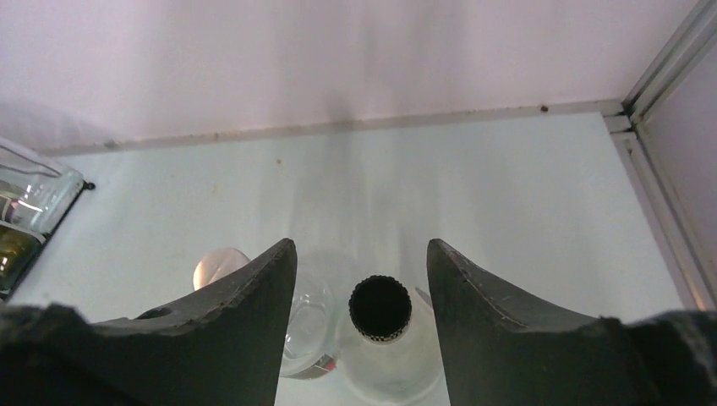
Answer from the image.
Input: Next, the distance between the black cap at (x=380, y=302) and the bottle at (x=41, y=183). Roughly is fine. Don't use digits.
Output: forty-eight centimetres
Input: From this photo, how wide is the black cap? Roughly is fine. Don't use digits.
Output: three centimetres
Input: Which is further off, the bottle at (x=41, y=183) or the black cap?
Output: the bottle
